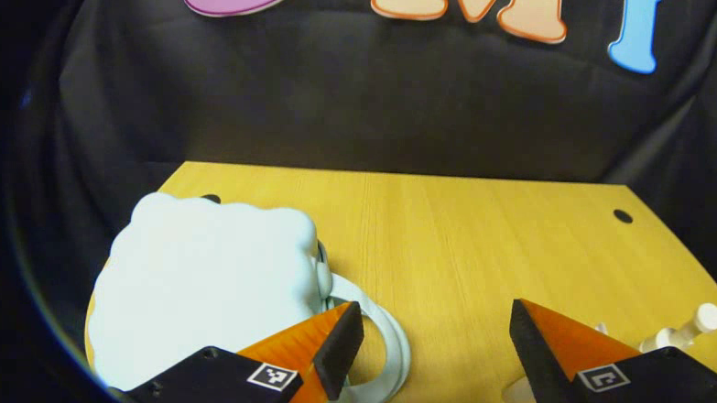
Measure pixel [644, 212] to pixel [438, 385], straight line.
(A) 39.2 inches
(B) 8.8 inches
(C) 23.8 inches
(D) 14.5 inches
(C)
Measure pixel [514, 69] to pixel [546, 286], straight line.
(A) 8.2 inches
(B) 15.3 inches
(B)
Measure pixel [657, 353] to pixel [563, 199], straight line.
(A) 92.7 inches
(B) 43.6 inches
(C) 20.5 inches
(C)
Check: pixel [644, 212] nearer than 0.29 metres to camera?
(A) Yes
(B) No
(B)
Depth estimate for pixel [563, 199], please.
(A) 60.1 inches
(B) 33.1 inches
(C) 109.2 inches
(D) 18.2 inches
(D)
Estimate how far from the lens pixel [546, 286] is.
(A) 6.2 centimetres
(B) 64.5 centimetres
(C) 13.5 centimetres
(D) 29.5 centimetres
(D)
